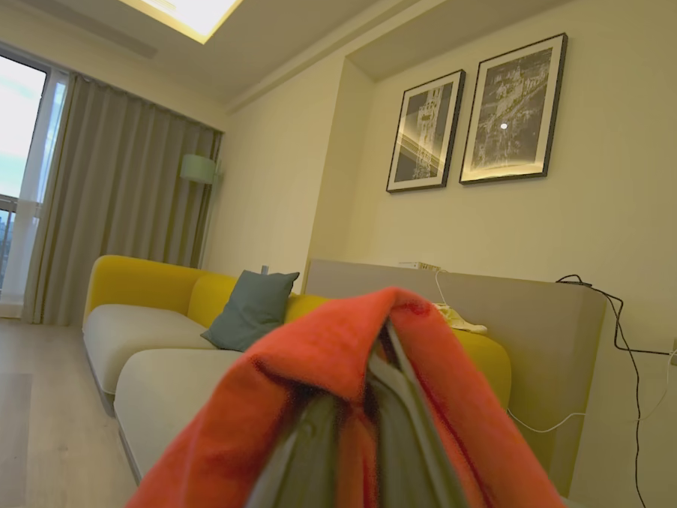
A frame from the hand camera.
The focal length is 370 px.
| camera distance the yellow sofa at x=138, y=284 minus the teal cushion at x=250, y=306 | 84 centimeters |
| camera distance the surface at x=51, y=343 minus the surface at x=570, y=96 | 109 centimeters |
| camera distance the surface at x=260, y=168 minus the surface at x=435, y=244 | 105 centimeters |
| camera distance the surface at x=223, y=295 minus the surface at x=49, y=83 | -72 centimeters |
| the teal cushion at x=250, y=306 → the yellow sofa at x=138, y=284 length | 126 centimeters |
